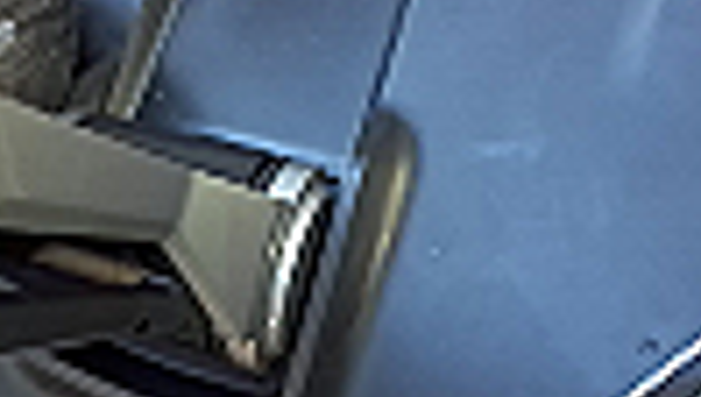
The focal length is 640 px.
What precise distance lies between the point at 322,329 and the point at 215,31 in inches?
9.51

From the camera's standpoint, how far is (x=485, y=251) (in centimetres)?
38.6

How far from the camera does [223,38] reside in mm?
467

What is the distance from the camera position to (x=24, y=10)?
1.283 ft

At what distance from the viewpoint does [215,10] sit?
1.554 ft

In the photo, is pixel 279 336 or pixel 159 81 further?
pixel 159 81

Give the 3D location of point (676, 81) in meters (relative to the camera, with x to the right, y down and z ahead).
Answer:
(0.183, -0.066, 0.397)

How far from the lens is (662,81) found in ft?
1.31

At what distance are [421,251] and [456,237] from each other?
0.02 metres

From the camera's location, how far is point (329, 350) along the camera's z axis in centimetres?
38.0

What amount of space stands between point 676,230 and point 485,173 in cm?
10.6

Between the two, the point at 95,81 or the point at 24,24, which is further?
the point at 95,81

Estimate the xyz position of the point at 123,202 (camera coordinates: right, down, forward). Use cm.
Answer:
(-7.4, 0.1, 20.1)

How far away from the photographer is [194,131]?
0.45 metres

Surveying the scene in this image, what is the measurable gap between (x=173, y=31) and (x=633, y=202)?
329mm

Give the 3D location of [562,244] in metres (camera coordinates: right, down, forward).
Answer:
(0.120, 0.027, 0.384)

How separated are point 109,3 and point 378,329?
0.33 meters

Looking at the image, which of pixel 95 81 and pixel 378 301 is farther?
pixel 95 81

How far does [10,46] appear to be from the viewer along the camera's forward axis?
14.64 inches

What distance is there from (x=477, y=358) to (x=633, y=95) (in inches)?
6.96

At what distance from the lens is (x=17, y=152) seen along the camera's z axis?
14.6 cm
